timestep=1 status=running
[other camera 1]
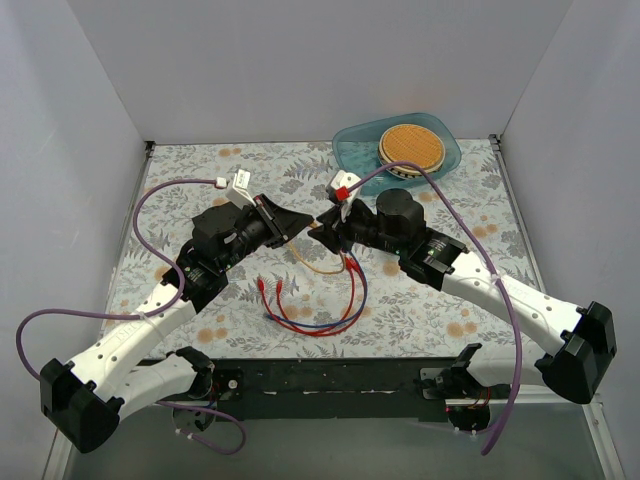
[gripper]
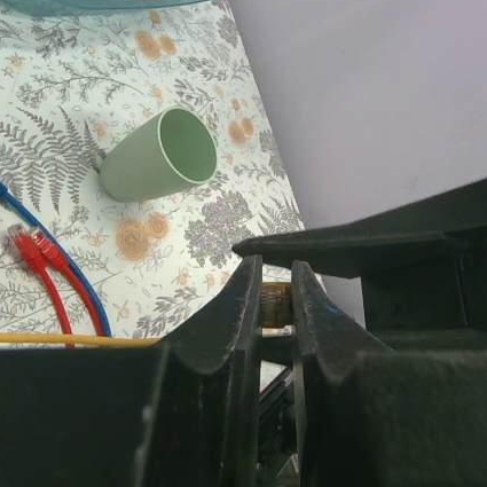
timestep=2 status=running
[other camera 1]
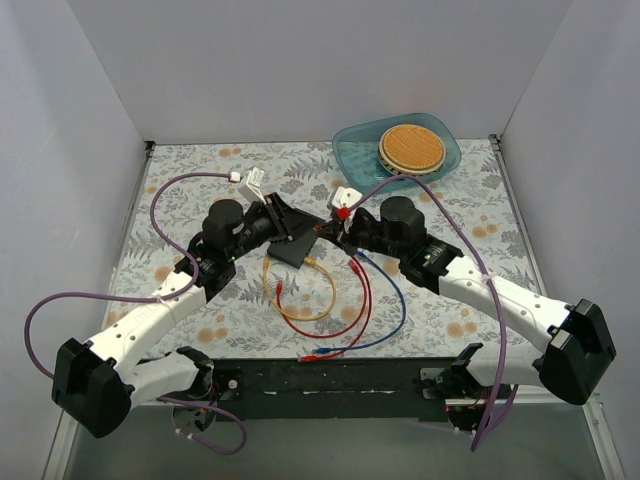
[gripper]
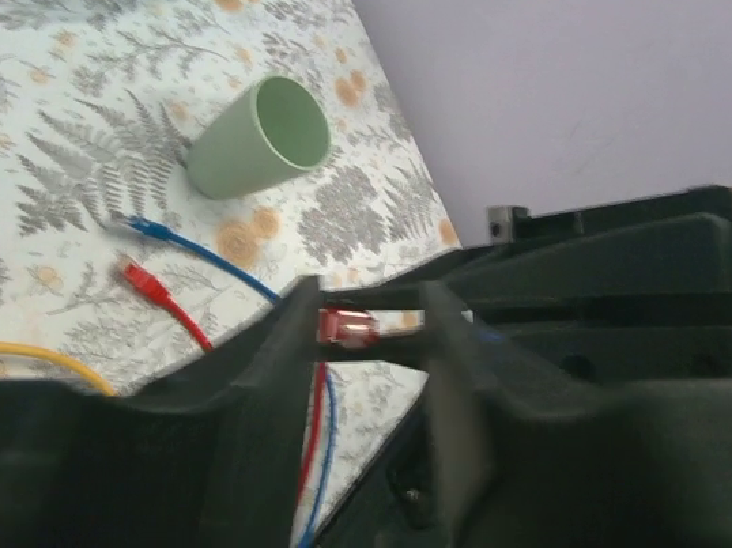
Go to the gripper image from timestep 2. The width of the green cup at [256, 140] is 6.8 cm.
